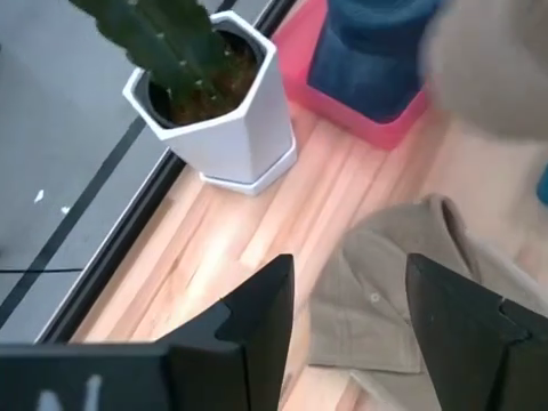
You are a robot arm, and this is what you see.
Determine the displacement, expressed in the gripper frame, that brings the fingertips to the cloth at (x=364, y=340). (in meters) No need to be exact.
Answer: right 0.03m, down 0.17m, forward 0.17m
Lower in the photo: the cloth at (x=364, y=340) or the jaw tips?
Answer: the cloth at (x=364, y=340)
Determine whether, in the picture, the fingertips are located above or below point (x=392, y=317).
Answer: above
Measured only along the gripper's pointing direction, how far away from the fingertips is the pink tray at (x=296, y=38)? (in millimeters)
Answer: 402mm
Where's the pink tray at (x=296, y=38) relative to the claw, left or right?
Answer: left
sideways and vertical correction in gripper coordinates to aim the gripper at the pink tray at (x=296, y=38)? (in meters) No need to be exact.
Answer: left 0.04m, up 0.10m
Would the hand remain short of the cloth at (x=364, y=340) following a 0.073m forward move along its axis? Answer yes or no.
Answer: yes
